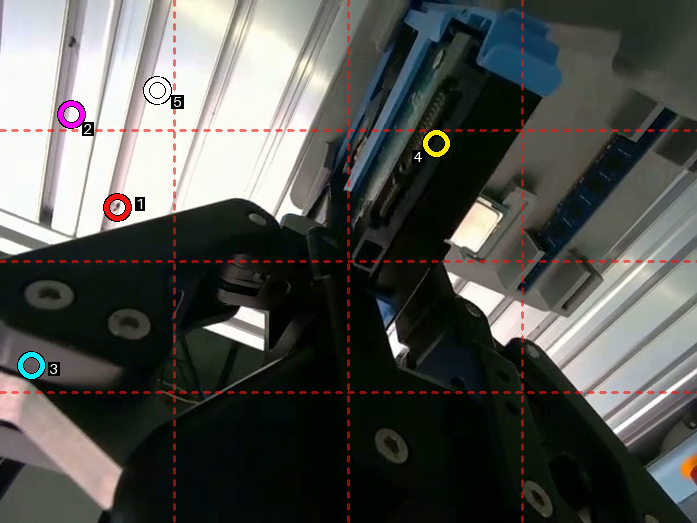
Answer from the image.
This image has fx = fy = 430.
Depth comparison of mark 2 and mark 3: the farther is mark 2.
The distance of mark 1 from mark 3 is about ten inches.
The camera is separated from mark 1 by eleven inches.
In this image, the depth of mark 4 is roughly four inches.
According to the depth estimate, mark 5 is ten inches from the camera.
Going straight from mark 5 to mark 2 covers two inches.
